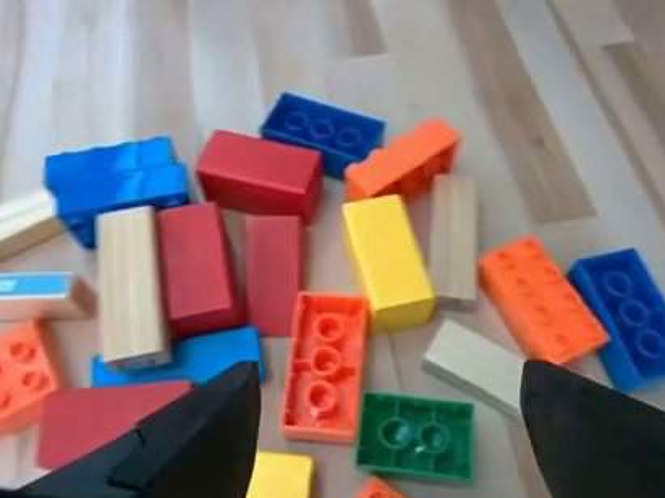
With respect to the fingers, the blue brick seen at (204, 354) is located on the left.
Relative to the gripper, the green block seen at (418, 429) is on the right.
Getting the TCP in line with the small red block seen at (259, 175) takes 0.05 m to the left and 0.02 m up.
Relative to the gripper, the blue block seen at (648, 356) is on the right.
The axial distance from the jaws to the small red block seen at (259, 175) is 0.17 m.
